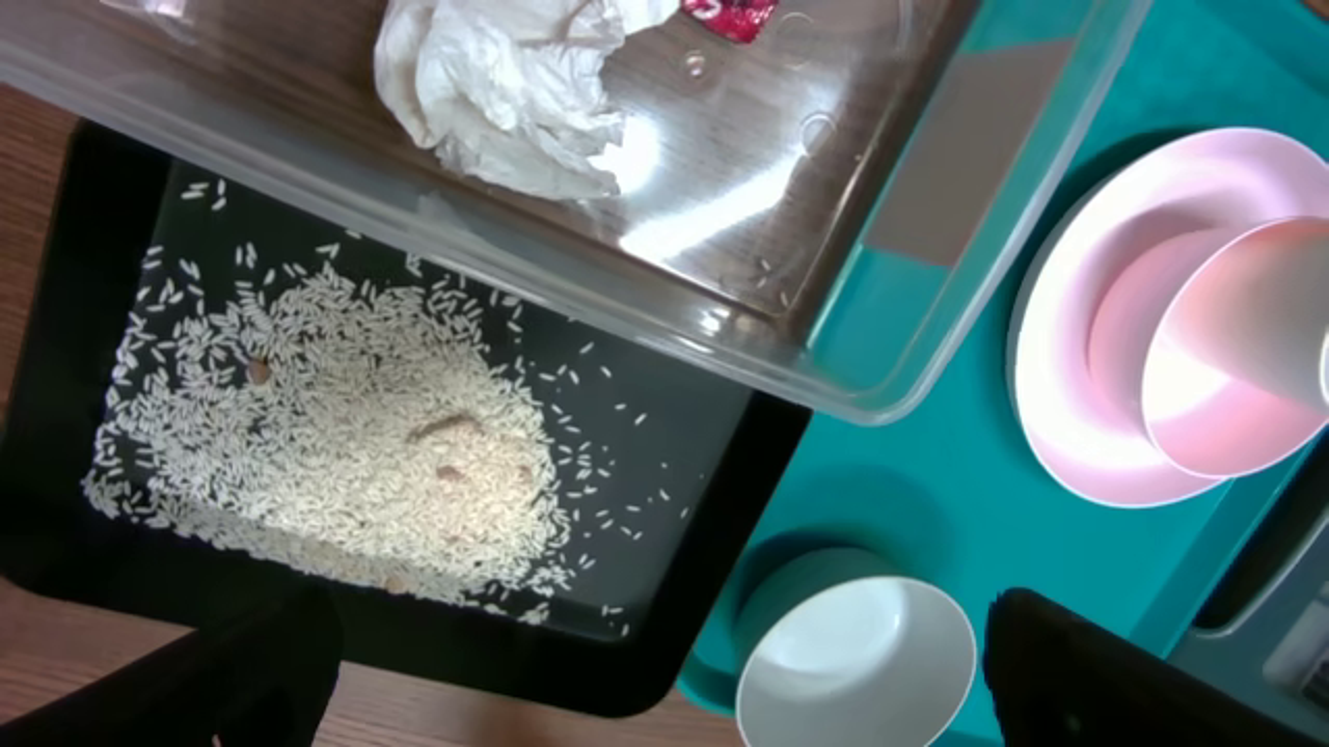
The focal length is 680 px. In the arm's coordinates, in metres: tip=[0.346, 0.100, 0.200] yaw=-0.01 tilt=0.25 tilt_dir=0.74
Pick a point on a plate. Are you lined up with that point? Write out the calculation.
Plate: pixel (1230, 177)
Where the gripper would land: (577, 321)
Gap right in the image ≈ 0.298 m
Gap up in the image ≈ 0.063 m
Image right, in the arm's axes = (cos(yaw), sin(yaw)) = (cos(-0.01), sin(-0.01)) = (1.000, -0.010)
Image up, in the arm's axes = (-sin(yaw), cos(yaw)) = (0.010, 1.000)
Move = gap right × image right + gap up × image up = 0.298 × (1.000, -0.010) + 0.063 × (0.010, 1.000) = (0.299, 0.060) m
Goal = tip + move = (0.346, 0.100) + (0.299, 0.060) = (0.645, 0.160) m
Length of the move = √(0.299² + 0.060²) = 0.305 m
Lined up (within 0.02 m)? 0.305 ≥ 0.02, so no
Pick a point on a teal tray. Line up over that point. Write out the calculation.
Teal tray: pixel (929, 488)
Where the gripper would land: (577, 321)
Gap right in the image ≈ 0.177 m
Gap up in the image ≈ -0.093 m
Image right, in the arm's axes = (cos(yaw), sin(yaw)) = (cos(-0.01), sin(-0.01)) = (1.000, -0.010)
Image up, in the arm's axes = (-sin(yaw), cos(yaw)) = (0.010, 1.000)
Move = gap right × image right + gap up × image up = 0.177 × (1.000, -0.010) + (-0.093) × (0.010, 1.000) = (0.176, -0.095) m
Goal = tip + move = (0.346, 0.100) + (0.176, -0.095) = (0.522, 0.005) m
Length of the move = √(0.176² + (-0.095)²) = 0.200 m
Already lined up (within 0.02 m)? 0.200 ≥ 0.02, so no
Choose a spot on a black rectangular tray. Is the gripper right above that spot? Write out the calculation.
Black rectangular tray: pixel (86, 559)
Where the gripper would land: (577, 321)
Gap right in the image ≈ -0.204 m
Gap up in the image ≈ -0.093 m
Image right, in the arm's axes = (cos(yaw), sin(yaw)) = (cos(-0.01), sin(-0.01)) = (1.000, -0.010)
Image up, in the arm's axes = (-sin(yaw), cos(yaw)) = (0.010, 1.000)
Move = gap right × image right + gap up × image up = -0.204 × (1.000, -0.010) + (-0.093) × (0.010, 1.000) = (-0.205, -0.091) m
Goal = tip + move = (0.346, 0.100) + (-0.205, -0.091) = (0.141, 0.009) m
Length of the move = √((-0.205)² + (-0.091)²) = 0.224 m
Lined up (within 0.02 m)? 0.224 ≥ 0.02, so no
